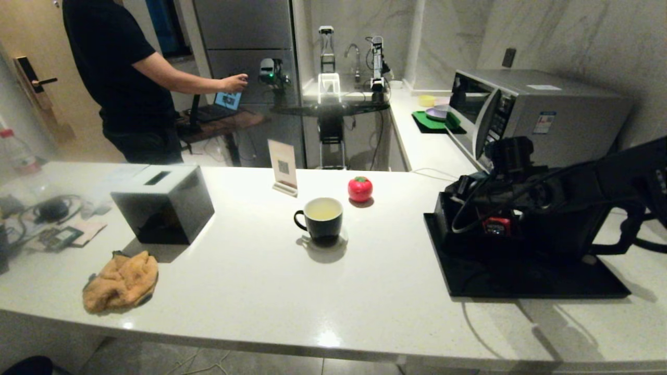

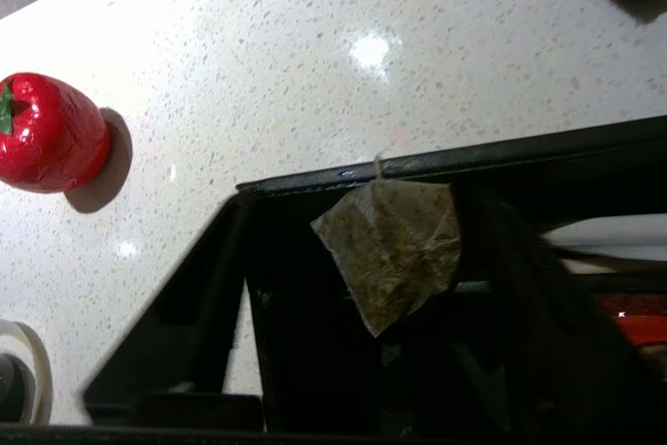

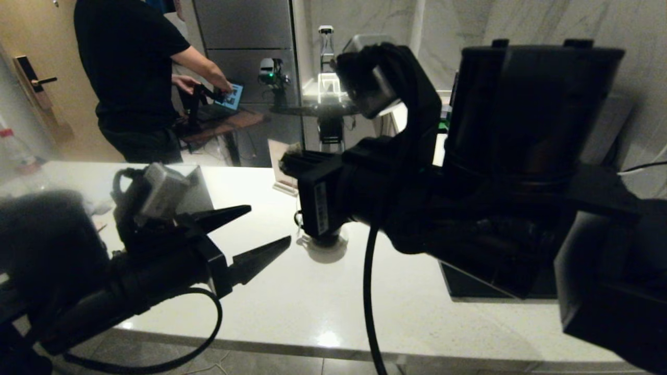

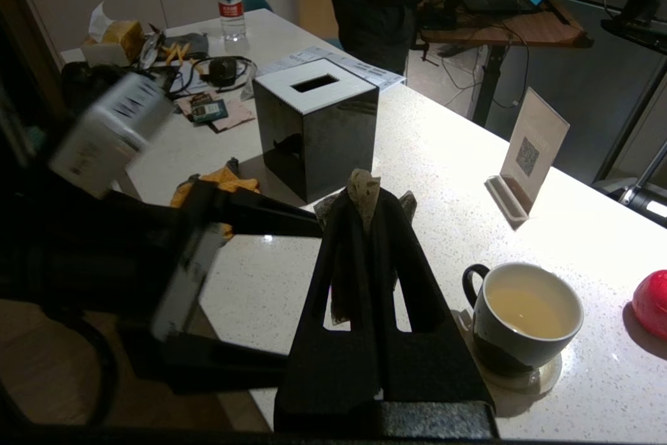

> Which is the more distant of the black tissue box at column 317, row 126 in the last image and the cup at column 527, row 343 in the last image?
black tissue box
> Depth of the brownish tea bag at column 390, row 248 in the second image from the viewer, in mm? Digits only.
112
